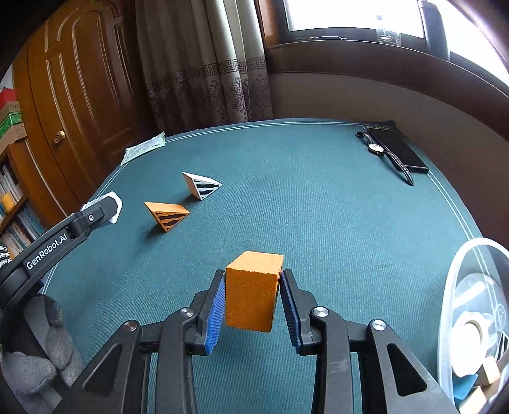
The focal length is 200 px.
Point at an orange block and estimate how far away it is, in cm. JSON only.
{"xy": [253, 273], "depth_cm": 10.5}
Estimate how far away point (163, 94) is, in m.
0.682
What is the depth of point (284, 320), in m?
0.149
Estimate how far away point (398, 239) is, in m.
0.178
